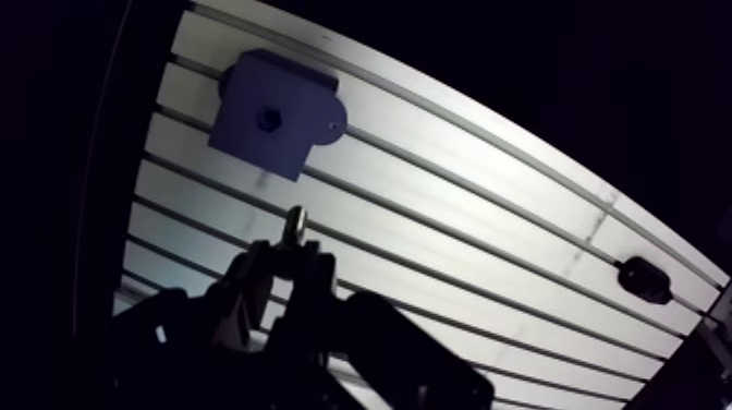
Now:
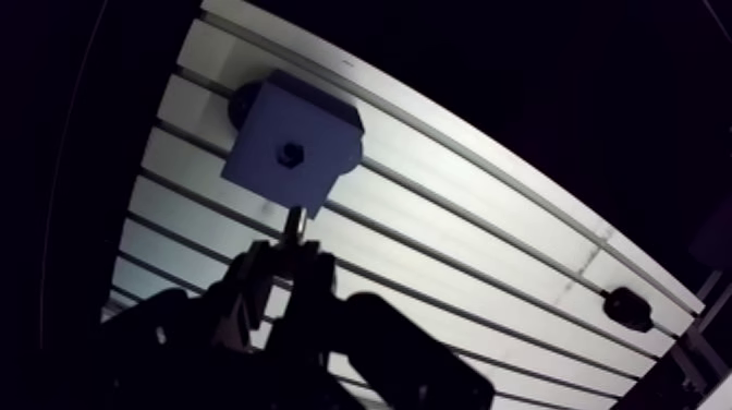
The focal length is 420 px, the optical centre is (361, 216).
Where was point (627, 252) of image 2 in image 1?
[638, 218]
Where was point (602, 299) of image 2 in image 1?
[616, 269]
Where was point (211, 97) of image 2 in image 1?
[204, 80]
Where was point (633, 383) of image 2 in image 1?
[660, 364]
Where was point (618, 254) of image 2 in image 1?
[627, 220]
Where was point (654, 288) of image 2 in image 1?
[670, 257]
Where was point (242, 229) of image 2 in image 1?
[241, 206]
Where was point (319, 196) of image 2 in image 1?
[300, 159]
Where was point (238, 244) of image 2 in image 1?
[238, 221]
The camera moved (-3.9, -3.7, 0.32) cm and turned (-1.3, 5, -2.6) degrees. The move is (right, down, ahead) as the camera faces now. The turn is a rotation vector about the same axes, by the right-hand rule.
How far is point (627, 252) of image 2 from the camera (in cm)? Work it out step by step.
In image 1: (638, 218)
Lens distortion: too large to triangulate
Depth ≈ 43.0 cm
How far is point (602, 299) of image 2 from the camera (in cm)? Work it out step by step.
In image 1: (616, 269)
Lens distortion: too large to triangulate
Depth ≈ 46.2 cm
